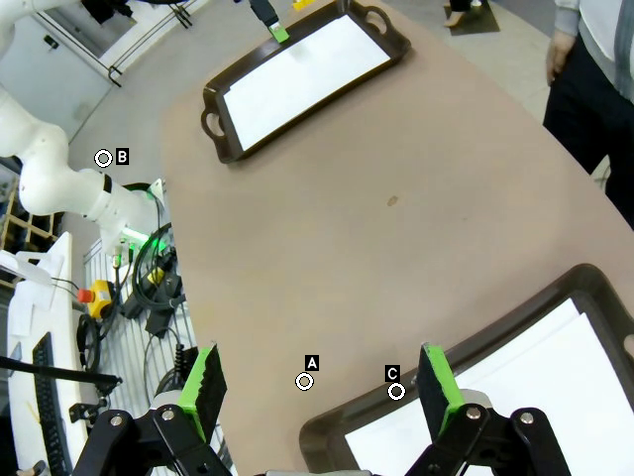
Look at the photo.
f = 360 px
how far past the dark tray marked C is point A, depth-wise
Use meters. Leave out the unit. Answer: 0.060
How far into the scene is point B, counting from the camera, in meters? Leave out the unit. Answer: 2.887
